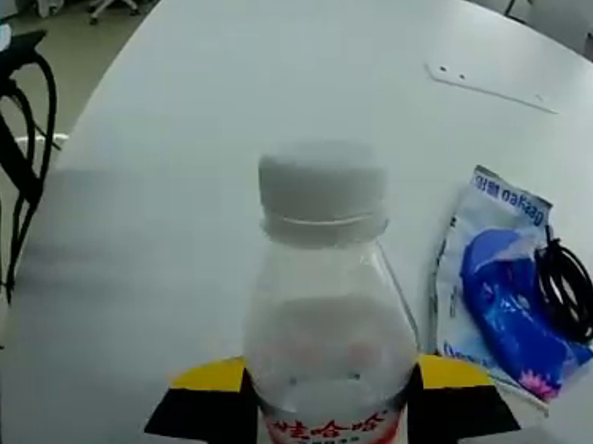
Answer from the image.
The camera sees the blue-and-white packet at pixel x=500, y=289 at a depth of 0.224 m.
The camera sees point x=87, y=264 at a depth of 0.218 m.
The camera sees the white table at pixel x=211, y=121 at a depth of 0.315 m.
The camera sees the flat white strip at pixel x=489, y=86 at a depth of 0.451 m.
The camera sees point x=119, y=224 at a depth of 0.240 m.
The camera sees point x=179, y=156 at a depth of 0.285 m.
